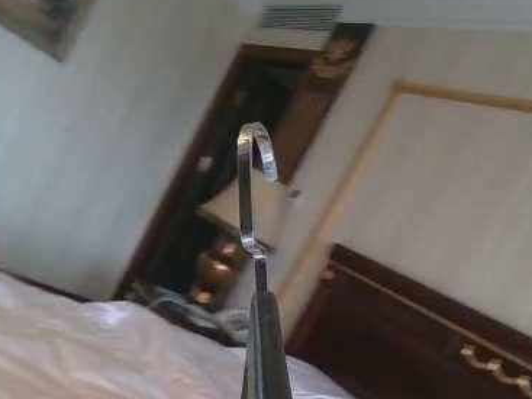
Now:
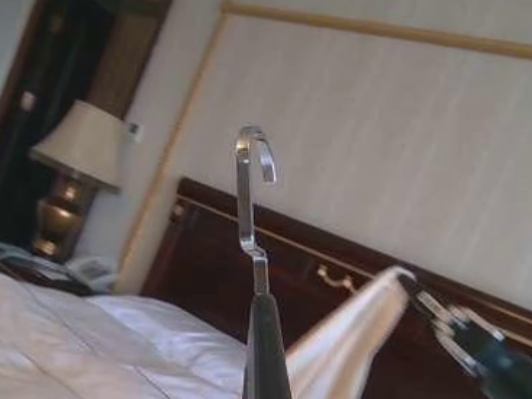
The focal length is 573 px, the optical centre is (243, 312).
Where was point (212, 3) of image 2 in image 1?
[384, 83]
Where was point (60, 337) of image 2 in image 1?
[197, 379]
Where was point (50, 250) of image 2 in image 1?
[203, 299]
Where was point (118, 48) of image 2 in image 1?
[290, 121]
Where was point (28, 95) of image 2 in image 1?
[206, 158]
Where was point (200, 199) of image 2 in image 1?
[350, 266]
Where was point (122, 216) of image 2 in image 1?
[274, 275]
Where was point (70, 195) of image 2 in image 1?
[229, 250]
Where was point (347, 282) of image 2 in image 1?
[494, 365]
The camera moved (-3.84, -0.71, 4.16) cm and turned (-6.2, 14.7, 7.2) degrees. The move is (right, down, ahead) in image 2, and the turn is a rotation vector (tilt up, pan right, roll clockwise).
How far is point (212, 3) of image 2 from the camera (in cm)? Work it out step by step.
Match in image 1: (384, 83)
Lens distortion: small
Without the rotation = (384, 83) rotated by (6.2, -14.7, -7.2) degrees = (203, 7)
Parallax in x = 203 − 212 = -9 px, too small to triangulate
Depth ≈ 265.8 cm
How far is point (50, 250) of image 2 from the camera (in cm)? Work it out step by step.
Match in image 1: (203, 299)
Lens distortion: small
Without the rotation = (203, 299) rotated by (6.2, -14.7, -7.2) degrees = (43, 249)
Parallax in x = 43 − 50 = -7 px, too small to triangulate
Depth ≈ 268.1 cm
